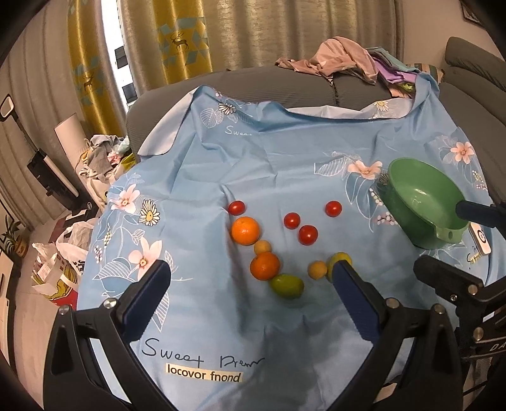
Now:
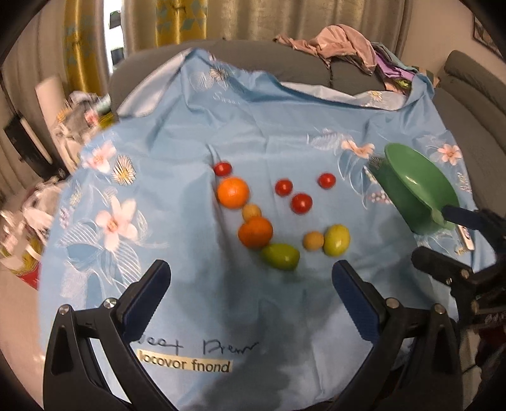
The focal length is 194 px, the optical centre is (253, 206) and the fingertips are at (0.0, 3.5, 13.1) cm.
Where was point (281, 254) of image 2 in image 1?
[287, 284]
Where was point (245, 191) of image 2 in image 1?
[256, 228]
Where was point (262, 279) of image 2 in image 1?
[271, 306]
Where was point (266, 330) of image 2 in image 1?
[271, 348]
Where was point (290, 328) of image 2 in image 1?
[294, 347]
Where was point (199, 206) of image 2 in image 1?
[216, 245]
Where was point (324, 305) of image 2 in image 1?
[324, 327]
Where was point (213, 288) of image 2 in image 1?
[228, 314]
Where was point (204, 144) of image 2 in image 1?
[218, 186]
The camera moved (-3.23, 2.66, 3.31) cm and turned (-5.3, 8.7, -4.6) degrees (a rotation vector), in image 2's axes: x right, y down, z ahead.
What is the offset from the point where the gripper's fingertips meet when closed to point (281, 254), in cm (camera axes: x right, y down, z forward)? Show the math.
Match in image 1: (287, 284)
Lens distortion: small
Without the rotation = (287, 284) rotated by (5.3, -8.7, 4.6) degrees = (251, 264)
Disparity in x = 251 - 281 = -30 px
Pixels from centre = 251 - 253 = -2 px
Depth = (focal length * move right - pixels from centre * move ahead) / disparity = (194 * (-3.23) - (-2) * 3.31) / (-30) = (-626.62 - (-6.62)) / (-30) = -620 / (-30) = 20.7 cm
Right of the camera ≈ 3.1 cm
Down from the camera ≈ 5.3 cm
Offset = (right, down, depth) - fingertips = (3.1, 5.3, 20.7) - (0.0, 3.5, 13.1) = (3.1, 1.8, 7.6) cm
Between the fingers? no
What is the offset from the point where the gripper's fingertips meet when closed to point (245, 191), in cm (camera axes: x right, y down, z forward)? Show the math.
Match in image 1: (256, 228)
Lens distortion: small
Without the rotation = (256, 228) rotated by (5.3, -8.7, 4.6) degrees = (225, 209)
Disparity in x = 225 - 245 = -20 px
Pixels from centre = 225 - 253 = -28 px
Depth = (focal length * move right - pixels from centre * move ahead) / disparity = (194 * (-3.23) - (-28) * 3.31) / (-20) = (-626.62 - (-92.68)) / (-20) = -533.94 / (-20) = 26.7 cm
Right of the camera = (x - centre x) * depth / focal length = (245 - 253) * 26.7 / 194 = -1.1 cm
Down from the camera = (y - centre y) * depth / focal length = (191 - 206) * 26.7 / 194 = -2.1 cm
Offset = (right, down, depth) - fingertips = (-1.1, -2.1, 26.7) - (0.0, 3.5, 13.1) = (-1.1, -5.6, 13.6) cm
Between the fingers? no
